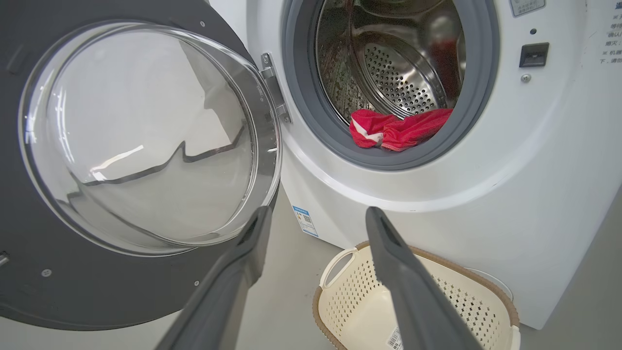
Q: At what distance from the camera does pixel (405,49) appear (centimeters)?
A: Around 58.6 cm
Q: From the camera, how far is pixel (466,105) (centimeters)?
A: Around 28.2 cm
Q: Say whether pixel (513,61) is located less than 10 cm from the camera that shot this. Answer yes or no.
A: No
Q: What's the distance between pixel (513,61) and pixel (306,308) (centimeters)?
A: Around 58.8 cm
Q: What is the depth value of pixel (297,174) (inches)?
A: Around 23.0 in
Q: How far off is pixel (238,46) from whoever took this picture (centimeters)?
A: Around 39.1 cm
